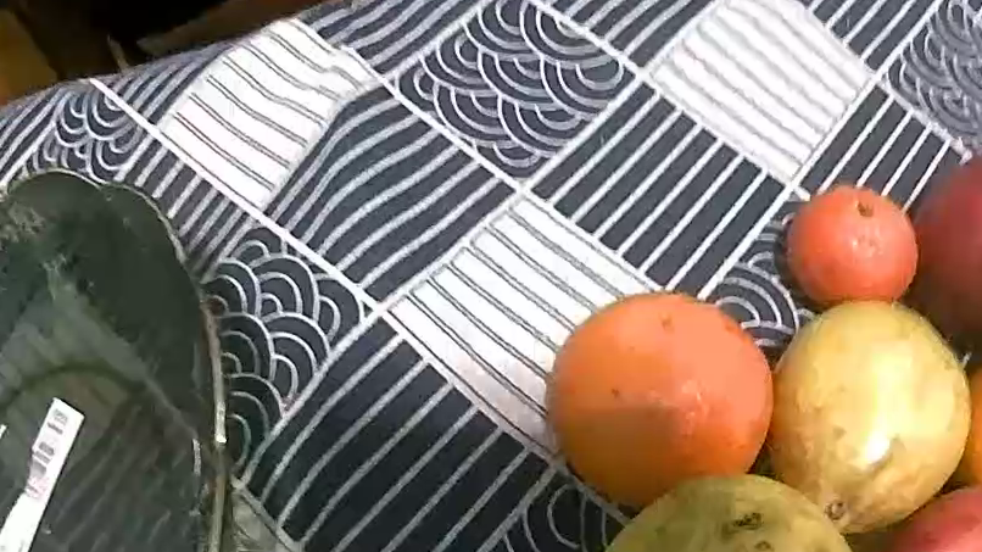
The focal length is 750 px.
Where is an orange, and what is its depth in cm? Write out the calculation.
Location: (658, 397)
Opposite edges: (553, 430), (765, 358)
Size in the image = sqrt((765 - 553)**2 + (430 - 358)**2) = 224 px
Actual size ~ 6.1 cm
Depth = focal length * actual size / size in the image = 750 * 6.1 / 224 = 20.4 cm
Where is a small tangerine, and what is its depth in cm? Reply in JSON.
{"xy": [852, 245], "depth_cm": 23.3}
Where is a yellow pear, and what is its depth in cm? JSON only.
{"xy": [868, 413], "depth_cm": 18.6}
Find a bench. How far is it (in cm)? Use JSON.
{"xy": [696, 107], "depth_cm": 28.8}
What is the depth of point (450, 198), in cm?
25.9
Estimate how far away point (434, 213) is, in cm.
25.4
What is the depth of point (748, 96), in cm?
29.1
